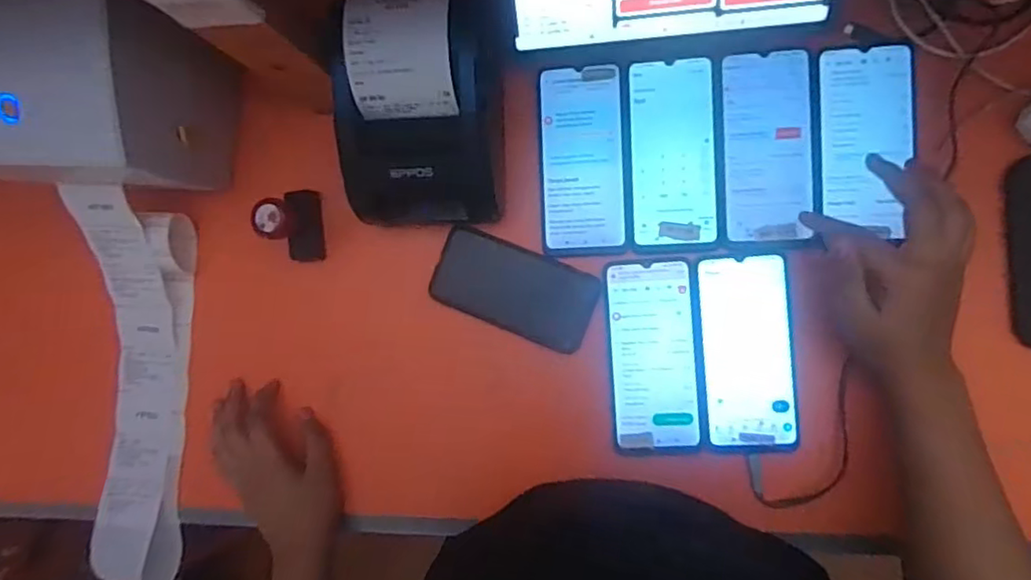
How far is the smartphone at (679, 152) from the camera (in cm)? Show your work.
Edge pixels: (670, 63), (675, 246)
Actual size across the line of sight ≈ 15.6 cm
Size in pixels = sqrt((675 - 670)^2 + (246 - 63)^2) = 183 px
Focal length ≈ 610 px
Depth = focal length * actual size / size in pixels = 610 * 15.6 / 183 = 52.0 cm
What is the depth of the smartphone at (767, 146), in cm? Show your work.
Edge pixels: (767, 53), (771, 242)
Actual size across the line of sight ≈ 15.8 cm
Size in pixels = sqrt((771 - 767)^2 + (242 - 53)^2) = 189 px
Depth = focal length * actual size / size in pixels = 610 * 15.8 / 189 = 51.0 cm
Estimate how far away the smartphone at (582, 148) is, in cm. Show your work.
Edge pixels: (578, 70), (584, 252)
Actual size across the line of sight ≈ 15.9 cm
Size in pixels = sqrt((584 - 578)^2 + (252 - 70)^2) = 182 px
Depth = focal length * actual size / size in pixels = 610 * 15.9 / 182 = 53.3 cm
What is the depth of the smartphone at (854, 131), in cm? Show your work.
Edge pixels: (879, 45), (884, 238)
Actual size across the line of sight ≈ 15.7 cm
Size in pixels = sqrt((884 - 879)^2 + (238 - 45)^2) = 193 px
Depth = focal length * actual size / size in pixels = 610 * 15.7 / 193 = 49.6 cm
